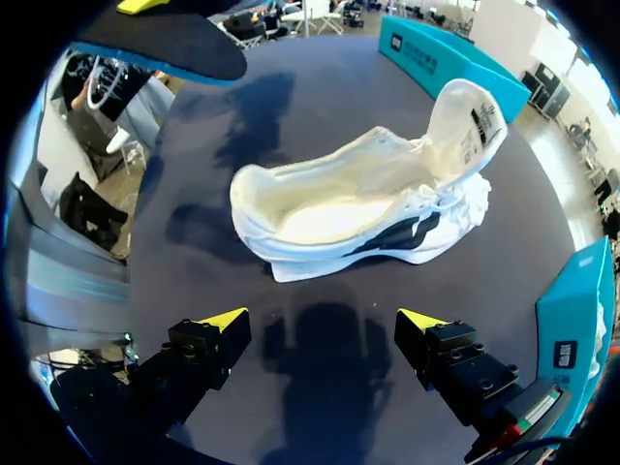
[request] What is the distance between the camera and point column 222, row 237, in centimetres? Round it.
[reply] 23 centimetres
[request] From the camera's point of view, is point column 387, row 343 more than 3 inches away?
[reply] Yes
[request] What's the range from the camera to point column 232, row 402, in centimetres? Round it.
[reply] 16 centimetres
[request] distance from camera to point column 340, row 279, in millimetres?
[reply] 214 millimetres
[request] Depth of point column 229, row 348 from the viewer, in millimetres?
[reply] 80 millimetres
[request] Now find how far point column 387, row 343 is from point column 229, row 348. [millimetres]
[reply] 169 millimetres
